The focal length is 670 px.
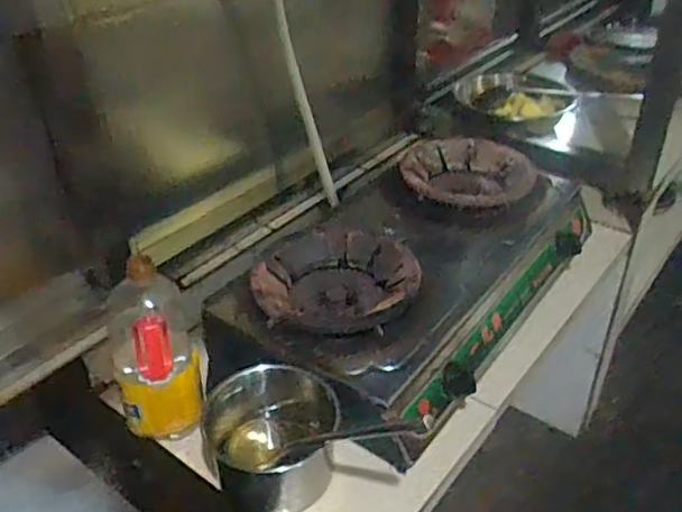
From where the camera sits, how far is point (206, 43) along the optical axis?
107.2 cm

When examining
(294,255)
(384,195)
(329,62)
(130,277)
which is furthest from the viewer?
(329,62)

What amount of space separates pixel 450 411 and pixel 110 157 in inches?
24.76

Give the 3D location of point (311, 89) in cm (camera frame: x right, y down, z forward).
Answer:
(-6.7, -37.4, 149.7)

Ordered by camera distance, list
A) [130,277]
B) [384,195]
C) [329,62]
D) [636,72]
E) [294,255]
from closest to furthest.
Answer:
1. [130,277]
2. [294,255]
3. [384,195]
4. [329,62]
5. [636,72]

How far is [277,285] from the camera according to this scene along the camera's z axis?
1.00 metres

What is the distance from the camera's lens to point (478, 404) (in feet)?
3.29

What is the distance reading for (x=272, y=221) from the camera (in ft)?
4.13

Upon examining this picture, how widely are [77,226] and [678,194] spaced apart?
168.6 cm

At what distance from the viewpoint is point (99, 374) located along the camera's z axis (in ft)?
3.27

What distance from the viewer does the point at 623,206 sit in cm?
130.4

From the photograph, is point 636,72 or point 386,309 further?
point 636,72

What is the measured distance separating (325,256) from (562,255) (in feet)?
1.45

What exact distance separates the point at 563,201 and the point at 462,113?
0.45 m

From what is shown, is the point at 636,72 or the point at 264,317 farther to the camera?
the point at 636,72

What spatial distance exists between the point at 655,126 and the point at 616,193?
6.07 inches

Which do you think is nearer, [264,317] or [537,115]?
[264,317]

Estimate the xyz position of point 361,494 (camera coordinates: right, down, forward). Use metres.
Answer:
(0.028, 0.325, 0.910)

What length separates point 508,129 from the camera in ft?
5.15

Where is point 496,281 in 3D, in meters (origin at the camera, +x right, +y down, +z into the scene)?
(0.252, 0.041, 1.081)

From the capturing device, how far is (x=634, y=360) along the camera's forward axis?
59.74 inches

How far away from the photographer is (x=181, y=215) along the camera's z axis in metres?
1.14

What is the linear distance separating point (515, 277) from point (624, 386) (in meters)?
0.67
